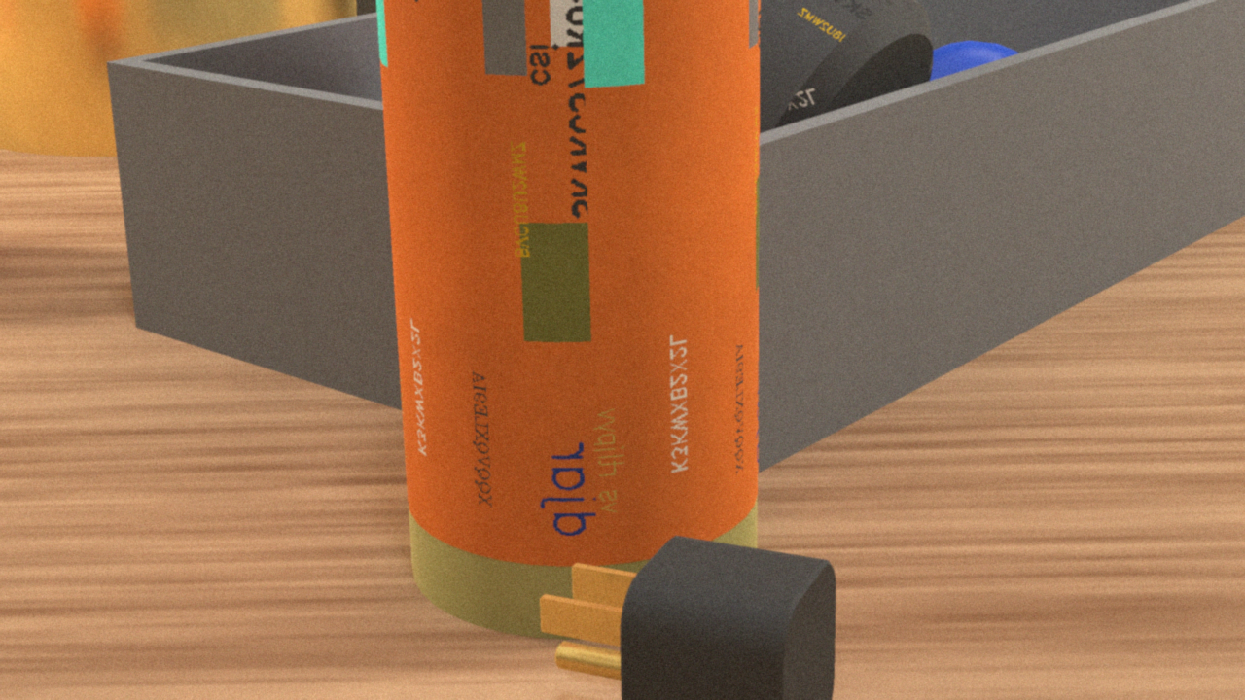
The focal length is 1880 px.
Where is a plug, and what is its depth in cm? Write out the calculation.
Location: (703, 624)
Opposite edges: (541, 617), (835, 617)
Span in pixels = 835 - 541 = 294 px
Physical span ~ 4.8 cm
Depth = focal length * physical span / span in pixels = 1880 * 4.8 / 294 = 30.7 cm
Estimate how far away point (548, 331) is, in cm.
32.8
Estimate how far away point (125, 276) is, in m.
0.575
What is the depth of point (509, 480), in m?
0.340
